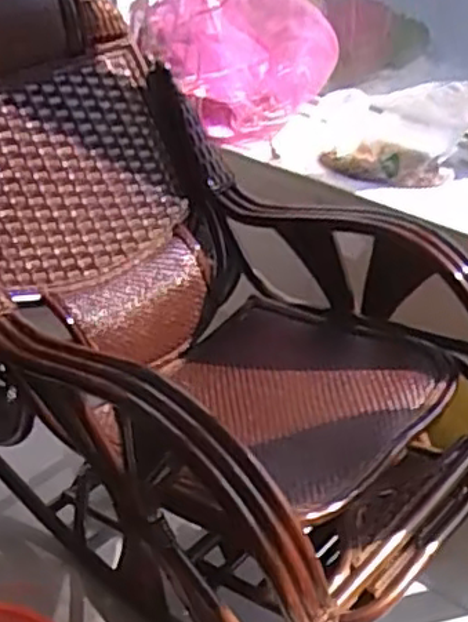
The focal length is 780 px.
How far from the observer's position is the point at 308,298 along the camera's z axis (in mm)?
1501

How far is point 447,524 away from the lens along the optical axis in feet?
4.019

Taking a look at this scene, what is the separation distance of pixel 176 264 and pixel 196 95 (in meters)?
0.363

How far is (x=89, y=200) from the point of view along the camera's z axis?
1.335 m

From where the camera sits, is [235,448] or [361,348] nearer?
[235,448]

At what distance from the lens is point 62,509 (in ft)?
4.791

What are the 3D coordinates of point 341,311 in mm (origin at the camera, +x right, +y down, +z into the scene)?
(195, 3, 1433)

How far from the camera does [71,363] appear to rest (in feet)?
3.434

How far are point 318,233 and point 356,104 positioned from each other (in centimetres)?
38.9

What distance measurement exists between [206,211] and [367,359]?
0.397 m

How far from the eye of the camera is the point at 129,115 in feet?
4.498

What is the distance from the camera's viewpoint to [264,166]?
163.9 cm

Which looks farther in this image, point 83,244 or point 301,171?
point 301,171

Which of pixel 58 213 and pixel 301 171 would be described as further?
pixel 301 171

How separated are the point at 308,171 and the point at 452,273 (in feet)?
1.453

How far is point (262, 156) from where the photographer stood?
1681 mm

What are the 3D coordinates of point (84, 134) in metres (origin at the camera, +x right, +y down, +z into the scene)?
(-0.242, -0.281, 1.315)

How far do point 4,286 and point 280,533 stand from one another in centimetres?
57.7

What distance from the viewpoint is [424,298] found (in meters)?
1.322

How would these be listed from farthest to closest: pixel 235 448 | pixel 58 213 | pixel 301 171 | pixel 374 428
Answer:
pixel 301 171
pixel 58 213
pixel 374 428
pixel 235 448

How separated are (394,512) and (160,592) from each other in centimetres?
45.2

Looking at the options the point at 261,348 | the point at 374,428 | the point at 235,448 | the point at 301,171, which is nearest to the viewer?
the point at 235,448

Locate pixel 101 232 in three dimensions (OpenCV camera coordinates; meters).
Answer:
(-0.225, -0.130, 1.354)
